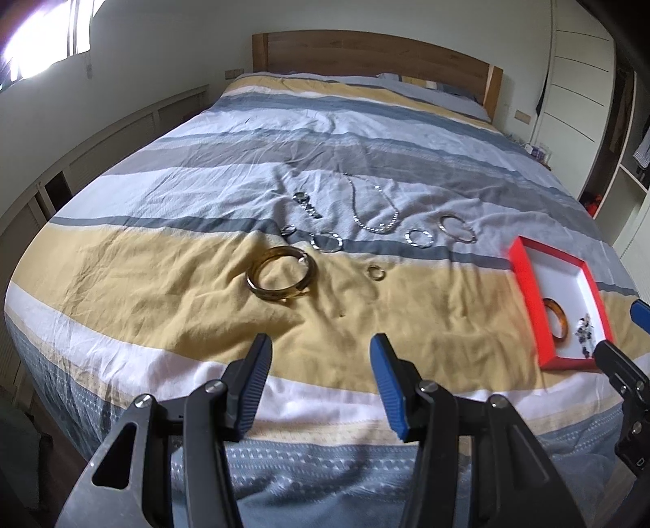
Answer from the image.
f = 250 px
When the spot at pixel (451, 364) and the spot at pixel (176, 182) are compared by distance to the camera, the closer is the spot at pixel (451, 364).
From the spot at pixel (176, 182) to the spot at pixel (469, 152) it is 0.799 m.
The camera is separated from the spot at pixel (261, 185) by 0.389 m.
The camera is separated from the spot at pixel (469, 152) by 0.612 m.
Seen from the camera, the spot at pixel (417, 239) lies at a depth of 0.319 m.
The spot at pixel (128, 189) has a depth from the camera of 0.392 m.
